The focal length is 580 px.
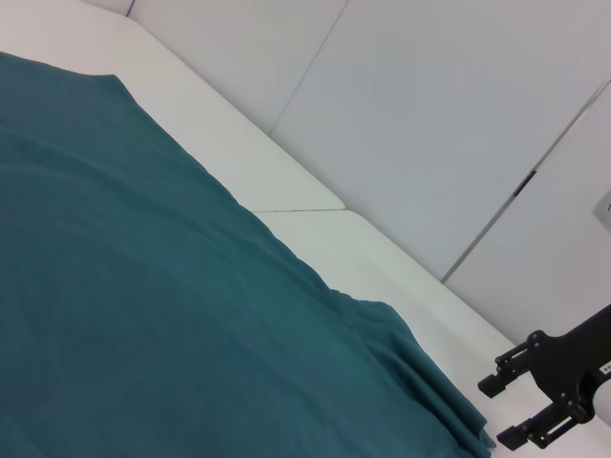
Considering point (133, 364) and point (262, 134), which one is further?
point (262, 134)

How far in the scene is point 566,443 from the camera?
2.048 feet

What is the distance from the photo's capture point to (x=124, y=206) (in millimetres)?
516

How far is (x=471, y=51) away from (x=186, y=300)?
21.89 inches

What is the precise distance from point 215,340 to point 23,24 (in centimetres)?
57.3

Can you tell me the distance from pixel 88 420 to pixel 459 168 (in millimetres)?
639

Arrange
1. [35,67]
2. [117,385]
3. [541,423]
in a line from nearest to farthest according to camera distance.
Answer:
1. [117,385]
2. [541,423]
3. [35,67]

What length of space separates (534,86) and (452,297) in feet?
0.985

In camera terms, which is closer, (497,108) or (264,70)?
(497,108)

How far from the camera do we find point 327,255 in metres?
0.696

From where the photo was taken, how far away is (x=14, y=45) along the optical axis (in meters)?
0.691

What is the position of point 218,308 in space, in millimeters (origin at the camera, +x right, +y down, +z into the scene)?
(-64, 61, 462)

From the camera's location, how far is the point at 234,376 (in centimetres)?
40.4

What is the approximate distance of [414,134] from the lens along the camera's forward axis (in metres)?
0.848

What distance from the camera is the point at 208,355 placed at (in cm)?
40.8

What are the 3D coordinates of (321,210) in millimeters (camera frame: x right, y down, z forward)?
(31, -31, 821)

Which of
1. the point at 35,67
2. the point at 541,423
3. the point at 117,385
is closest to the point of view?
the point at 117,385

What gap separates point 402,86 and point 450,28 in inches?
3.91

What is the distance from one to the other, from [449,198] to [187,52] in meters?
0.553

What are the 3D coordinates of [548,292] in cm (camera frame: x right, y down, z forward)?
(32.9, 8.0, 77.4)

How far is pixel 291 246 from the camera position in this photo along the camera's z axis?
2.146ft

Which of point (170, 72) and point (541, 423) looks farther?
point (170, 72)

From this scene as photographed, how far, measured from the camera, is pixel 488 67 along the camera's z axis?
30.84 inches
